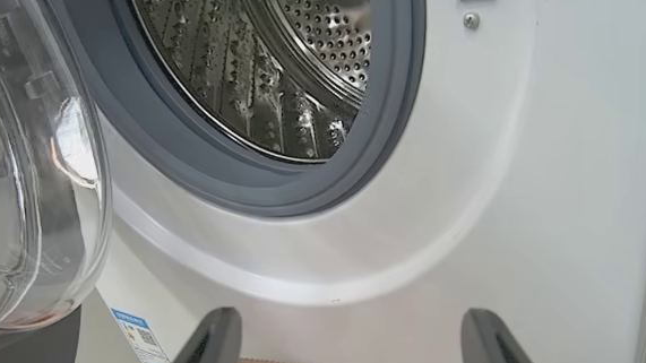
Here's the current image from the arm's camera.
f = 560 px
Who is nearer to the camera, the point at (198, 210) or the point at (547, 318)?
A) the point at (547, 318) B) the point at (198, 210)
A) the point at (547, 318)
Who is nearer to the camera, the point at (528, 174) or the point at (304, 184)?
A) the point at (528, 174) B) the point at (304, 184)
A) the point at (528, 174)
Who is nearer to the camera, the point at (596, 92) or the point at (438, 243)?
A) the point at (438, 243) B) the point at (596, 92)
B) the point at (596, 92)
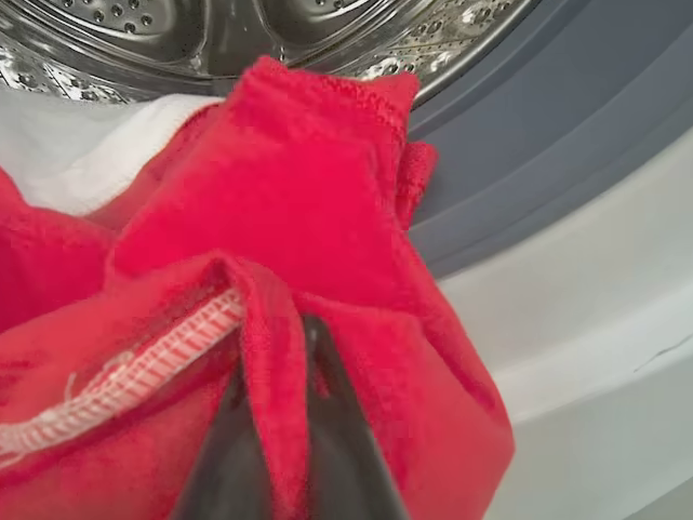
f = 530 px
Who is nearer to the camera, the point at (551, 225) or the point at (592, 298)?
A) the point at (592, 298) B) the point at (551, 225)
B) the point at (551, 225)
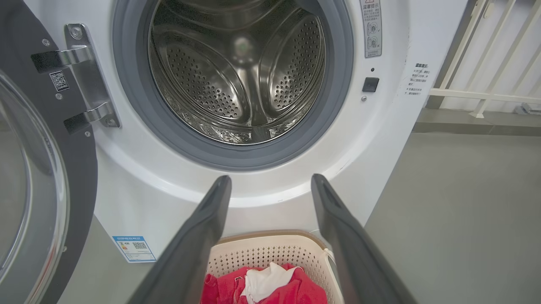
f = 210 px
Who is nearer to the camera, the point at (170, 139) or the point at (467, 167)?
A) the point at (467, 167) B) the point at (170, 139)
B) the point at (170, 139)
